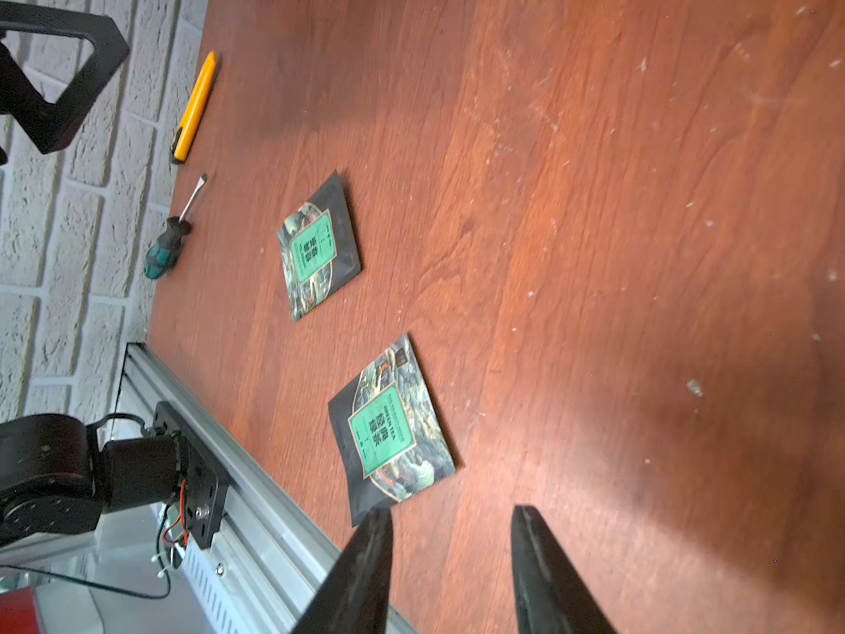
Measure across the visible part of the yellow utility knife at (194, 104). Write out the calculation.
Actual span ≈ 14.9 cm
Endpoints: (174, 163), (214, 51)
Span in pixels = sqrt((214 - 174)^2 + (163 - 51)^2) = 119 px
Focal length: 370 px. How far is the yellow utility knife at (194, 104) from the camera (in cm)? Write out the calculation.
Distance from the camera = focal length * actual span / span in pixels = 370 * 14.9 / 119 = 46.3 cm
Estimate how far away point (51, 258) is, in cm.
52.1
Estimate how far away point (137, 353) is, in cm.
54.9
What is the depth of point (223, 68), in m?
0.453
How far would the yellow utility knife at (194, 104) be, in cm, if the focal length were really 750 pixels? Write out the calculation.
Distance from the camera = focal length * actual span / span in pixels = 750 * 14.9 / 119 = 93.9 cm
